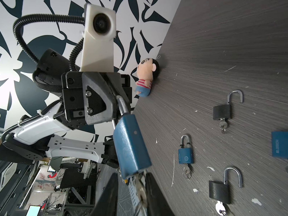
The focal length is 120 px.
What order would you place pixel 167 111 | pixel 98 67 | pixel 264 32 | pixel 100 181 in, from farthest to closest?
1. pixel 100 181
2. pixel 167 111
3. pixel 264 32
4. pixel 98 67

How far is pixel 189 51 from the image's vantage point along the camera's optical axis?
1.484ft

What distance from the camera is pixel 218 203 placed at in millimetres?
233

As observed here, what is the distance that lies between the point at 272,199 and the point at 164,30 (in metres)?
0.74

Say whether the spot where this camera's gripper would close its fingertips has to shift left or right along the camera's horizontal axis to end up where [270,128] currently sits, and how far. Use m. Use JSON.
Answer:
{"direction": "right", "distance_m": 0.211}

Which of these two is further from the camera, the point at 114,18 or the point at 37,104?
the point at 37,104

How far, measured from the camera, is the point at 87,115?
0.497ft

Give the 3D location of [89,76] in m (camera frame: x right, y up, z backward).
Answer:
(-0.066, 0.035, -0.139)

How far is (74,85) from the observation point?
148 millimetres

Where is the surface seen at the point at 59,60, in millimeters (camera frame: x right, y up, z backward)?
(-151, 79, -202)

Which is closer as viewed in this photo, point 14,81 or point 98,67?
point 98,67

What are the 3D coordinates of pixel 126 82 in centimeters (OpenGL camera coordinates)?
(-3.1, 4.0, -20.1)

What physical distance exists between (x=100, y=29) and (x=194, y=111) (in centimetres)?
29.7

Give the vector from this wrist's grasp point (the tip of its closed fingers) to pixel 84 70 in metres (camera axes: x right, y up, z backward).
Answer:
(-0.076, 0.102, -0.074)

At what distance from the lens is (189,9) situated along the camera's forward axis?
0.53 metres

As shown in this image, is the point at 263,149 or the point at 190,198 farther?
the point at 190,198

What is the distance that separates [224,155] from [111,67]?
0.876 feet

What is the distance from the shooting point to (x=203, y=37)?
410 mm

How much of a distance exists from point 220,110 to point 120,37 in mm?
594

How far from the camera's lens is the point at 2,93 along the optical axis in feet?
1.75

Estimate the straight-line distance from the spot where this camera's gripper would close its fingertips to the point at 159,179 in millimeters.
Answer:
334

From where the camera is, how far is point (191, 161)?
0.30 m

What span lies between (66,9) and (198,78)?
63.7cm

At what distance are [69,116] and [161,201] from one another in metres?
0.15

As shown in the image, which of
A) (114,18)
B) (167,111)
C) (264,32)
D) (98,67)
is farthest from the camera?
(167,111)

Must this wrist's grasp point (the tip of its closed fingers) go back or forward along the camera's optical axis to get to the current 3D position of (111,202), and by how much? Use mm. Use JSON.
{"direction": "back", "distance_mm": 33}

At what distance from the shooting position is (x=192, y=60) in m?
0.42
